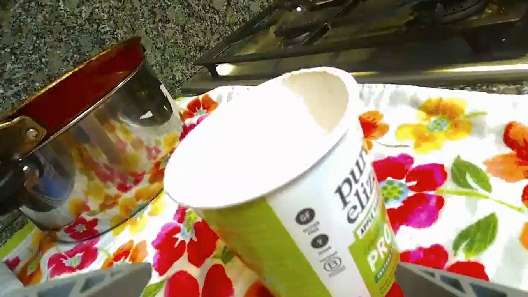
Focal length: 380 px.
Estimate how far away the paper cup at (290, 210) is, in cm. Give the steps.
Real span ≈ 6.5 cm
Endpoints: (243, 260), (362, 136)
Apparent span = sqrt((362 - 243)^2 + (260 - 136)^2) = 172 px
Depth = focal length * real span / apparent span = 380 * 6.5 / 172 = 14.4 cm
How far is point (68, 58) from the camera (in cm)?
53.3
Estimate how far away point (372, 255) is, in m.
0.15
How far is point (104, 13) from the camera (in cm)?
55.8
